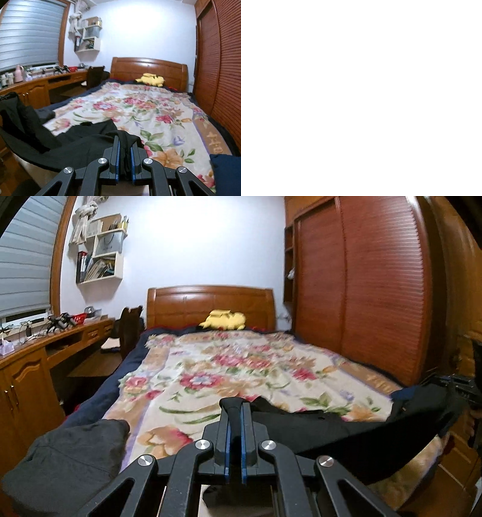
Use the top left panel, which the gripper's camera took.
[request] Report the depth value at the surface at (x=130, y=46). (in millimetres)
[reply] ~2029 mm
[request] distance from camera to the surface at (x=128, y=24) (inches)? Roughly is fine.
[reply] ~76 in
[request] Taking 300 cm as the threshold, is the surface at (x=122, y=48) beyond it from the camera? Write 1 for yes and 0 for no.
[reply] 0
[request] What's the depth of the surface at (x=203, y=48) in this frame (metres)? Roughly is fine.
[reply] ~1.09 m
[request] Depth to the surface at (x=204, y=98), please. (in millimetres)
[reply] ~1013 mm
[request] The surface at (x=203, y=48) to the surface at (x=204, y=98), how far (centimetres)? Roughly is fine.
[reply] ~70 cm
